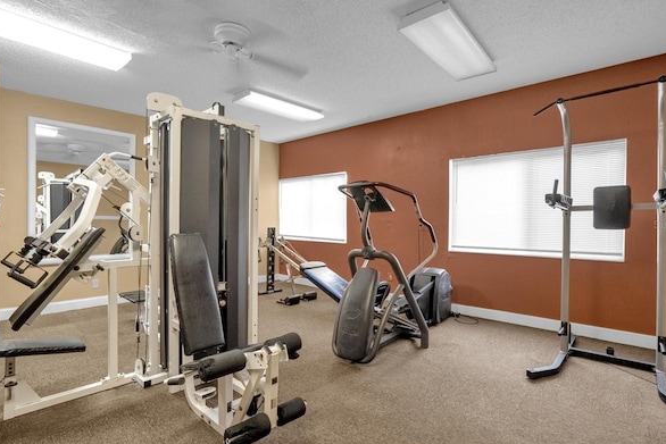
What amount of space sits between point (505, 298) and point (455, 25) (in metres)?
2.92

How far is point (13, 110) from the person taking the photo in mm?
3862

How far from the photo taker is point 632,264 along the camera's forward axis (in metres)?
3.18

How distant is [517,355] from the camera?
9.68ft

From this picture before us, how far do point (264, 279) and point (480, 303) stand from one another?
3.80 metres

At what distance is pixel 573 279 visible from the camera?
3494 mm

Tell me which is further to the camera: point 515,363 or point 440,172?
point 440,172

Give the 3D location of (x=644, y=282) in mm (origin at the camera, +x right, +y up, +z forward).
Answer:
(2843, -549, 3123)

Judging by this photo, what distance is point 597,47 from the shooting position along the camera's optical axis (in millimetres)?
2884

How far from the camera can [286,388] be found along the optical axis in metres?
2.33

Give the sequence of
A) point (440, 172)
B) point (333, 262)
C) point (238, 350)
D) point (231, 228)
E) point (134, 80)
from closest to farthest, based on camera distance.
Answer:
point (238, 350)
point (231, 228)
point (134, 80)
point (440, 172)
point (333, 262)

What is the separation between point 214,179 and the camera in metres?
2.18

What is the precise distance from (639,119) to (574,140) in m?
0.50

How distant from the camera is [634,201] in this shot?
10.4 ft

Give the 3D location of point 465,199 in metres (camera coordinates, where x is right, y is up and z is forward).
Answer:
(1.67, 0.29, 4.32)

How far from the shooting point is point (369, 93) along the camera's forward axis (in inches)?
157

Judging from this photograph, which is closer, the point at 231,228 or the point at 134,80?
the point at 231,228

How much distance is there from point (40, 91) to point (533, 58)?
17.0 ft

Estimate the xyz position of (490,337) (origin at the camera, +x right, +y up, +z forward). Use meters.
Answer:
(1.57, -1.15, 3.41)

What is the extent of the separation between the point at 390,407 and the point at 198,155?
1.98m

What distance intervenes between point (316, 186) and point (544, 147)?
3547 millimetres

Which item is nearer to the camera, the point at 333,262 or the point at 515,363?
the point at 515,363

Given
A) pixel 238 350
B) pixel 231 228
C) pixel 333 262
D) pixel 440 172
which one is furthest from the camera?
pixel 333 262
